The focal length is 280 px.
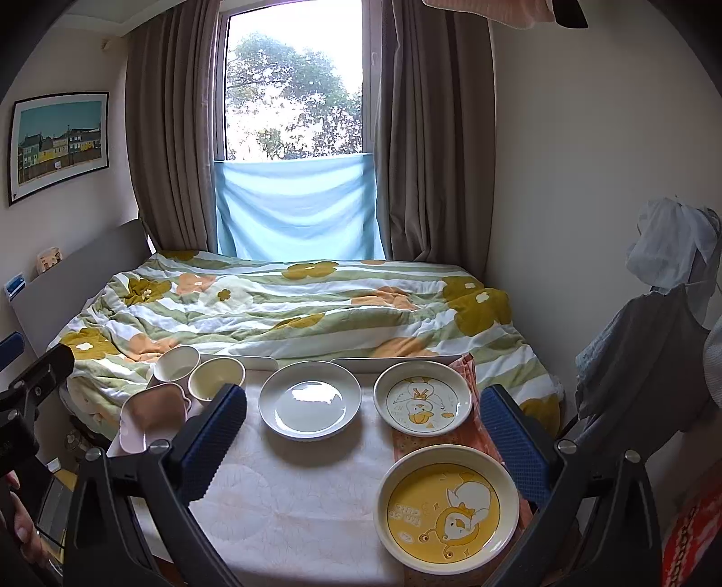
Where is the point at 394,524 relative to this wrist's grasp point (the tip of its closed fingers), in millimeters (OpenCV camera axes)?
(40, 240, 144)

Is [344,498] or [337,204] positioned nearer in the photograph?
[344,498]

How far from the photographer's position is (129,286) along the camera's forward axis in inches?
40.42

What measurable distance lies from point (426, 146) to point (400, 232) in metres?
0.523

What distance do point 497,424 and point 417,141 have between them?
146.5 cm

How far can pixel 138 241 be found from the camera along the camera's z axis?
4.239ft

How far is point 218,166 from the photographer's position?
1.404m

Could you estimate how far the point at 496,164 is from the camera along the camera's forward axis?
1249 millimetres

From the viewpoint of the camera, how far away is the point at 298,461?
37.3 cm

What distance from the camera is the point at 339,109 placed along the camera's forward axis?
137.6cm

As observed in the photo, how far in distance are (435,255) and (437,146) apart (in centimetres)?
62.4

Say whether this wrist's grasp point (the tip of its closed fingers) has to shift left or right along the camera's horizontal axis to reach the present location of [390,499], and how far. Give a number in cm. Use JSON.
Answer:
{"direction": "right", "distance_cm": 3.6}

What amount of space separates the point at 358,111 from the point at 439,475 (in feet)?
5.857

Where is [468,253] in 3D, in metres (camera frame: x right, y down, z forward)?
(0.607, -0.310, 1.486)

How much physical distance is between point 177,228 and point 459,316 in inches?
66.61

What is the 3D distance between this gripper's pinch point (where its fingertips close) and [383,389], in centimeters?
37.7

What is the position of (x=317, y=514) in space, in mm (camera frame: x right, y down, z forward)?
(-61, 281, 298)

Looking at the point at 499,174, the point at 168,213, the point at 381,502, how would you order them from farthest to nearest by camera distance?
the point at 168,213
the point at 499,174
the point at 381,502

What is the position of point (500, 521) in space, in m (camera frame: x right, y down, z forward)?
(0.184, 0.285, 0.253)

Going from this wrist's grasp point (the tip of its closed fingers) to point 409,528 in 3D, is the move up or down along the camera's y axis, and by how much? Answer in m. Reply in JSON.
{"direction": "down", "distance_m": 0.245}

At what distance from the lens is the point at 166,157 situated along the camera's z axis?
3.995 ft

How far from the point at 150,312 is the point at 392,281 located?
1.103 m

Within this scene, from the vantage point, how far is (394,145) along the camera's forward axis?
1295 millimetres

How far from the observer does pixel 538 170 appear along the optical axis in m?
0.908

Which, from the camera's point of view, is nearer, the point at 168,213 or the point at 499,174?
the point at 499,174

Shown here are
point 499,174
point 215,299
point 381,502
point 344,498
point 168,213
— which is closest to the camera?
point 381,502

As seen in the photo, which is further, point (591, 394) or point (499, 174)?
point (499, 174)
